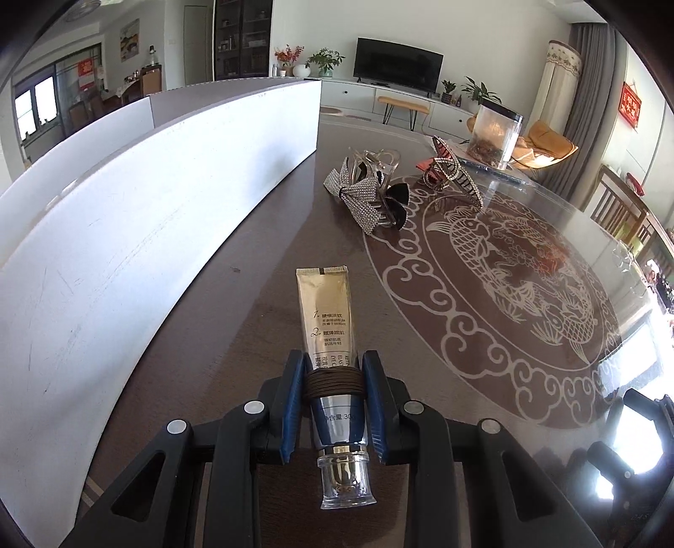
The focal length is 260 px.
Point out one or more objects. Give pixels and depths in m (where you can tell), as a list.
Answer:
- clear jar (494,135)
- black clip (397,202): 0.193 m
- gold cream tube (326,311): 0.126 m
- rhinestone bow clip (358,194): 0.195 m
- long white box wall (126,211): 0.084 m
- brown hair band (335,380)

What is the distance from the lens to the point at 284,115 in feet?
0.624

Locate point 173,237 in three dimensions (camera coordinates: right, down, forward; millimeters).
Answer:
(-87, -31, 124)

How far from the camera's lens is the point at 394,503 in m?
0.088

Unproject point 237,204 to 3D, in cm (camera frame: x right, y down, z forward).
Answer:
(-7.0, -6.7, 18.0)

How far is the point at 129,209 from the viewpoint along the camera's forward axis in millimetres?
85

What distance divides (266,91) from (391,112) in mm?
2624

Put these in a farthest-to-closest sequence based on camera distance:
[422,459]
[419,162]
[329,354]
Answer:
1. [419,162]
2. [329,354]
3. [422,459]

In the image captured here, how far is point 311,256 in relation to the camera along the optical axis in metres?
0.180

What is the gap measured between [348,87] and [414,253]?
2.735 metres

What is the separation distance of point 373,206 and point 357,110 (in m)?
2.690

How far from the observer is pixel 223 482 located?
0.045 meters

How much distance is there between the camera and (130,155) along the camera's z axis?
73 mm

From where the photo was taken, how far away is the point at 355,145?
335 mm

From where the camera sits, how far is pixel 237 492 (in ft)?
0.140

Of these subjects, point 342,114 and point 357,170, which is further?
point 342,114

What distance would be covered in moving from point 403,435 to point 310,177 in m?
0.253
